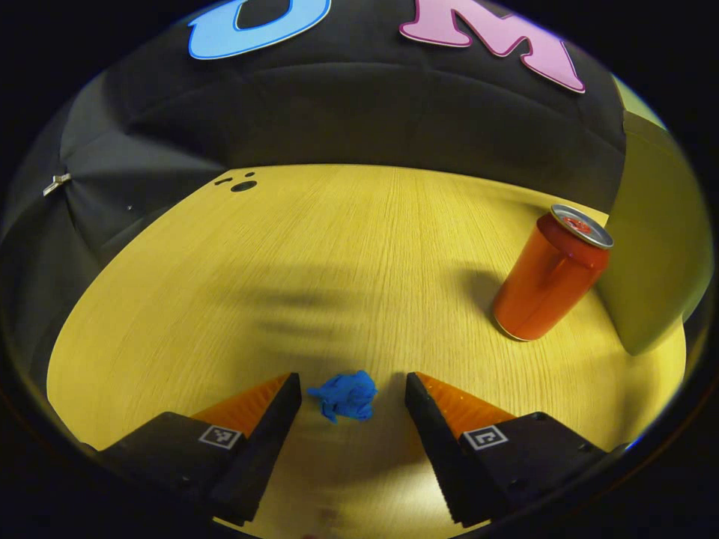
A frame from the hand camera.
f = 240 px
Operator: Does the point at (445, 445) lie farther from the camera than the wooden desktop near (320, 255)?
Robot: No.
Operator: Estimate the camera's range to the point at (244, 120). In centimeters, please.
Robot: 34.7 cm.
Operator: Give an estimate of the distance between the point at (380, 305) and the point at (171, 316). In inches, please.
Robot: 7.7 in.
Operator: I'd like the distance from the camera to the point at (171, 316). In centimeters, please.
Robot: 17.1 cm.
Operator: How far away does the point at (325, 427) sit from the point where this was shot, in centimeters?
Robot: 11.5 cm.
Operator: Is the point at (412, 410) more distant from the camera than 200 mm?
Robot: No.
